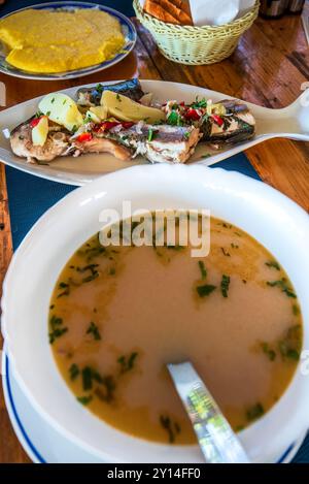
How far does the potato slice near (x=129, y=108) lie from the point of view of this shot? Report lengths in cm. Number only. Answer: 60.7
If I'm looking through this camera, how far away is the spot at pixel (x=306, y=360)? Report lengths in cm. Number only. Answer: 41.2
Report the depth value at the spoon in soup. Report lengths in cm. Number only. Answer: 38.4
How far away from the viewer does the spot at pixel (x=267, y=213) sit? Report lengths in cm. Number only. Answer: 46.3
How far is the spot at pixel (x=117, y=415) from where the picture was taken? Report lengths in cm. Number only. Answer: 39.5
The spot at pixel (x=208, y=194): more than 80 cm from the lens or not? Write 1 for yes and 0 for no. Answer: 0
